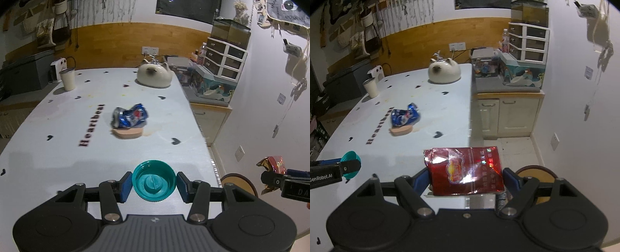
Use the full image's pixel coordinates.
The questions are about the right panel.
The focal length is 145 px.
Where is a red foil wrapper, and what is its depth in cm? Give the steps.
Location: (465, 170)
Opposite edges: (429, 172), (502, 169)
Size in pixels = √((502 − 429)² + (172 − 169)²) = 73 px
True size ≈ 6.7 cm
Depth = focal length × true size / size in pixels = 145 × 6.7 / 73 = 13.3 cm
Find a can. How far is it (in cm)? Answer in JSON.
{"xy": [404, 116], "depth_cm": 43.5}
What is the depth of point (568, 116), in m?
0.692
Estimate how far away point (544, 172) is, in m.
0.554
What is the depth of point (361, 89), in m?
1.238
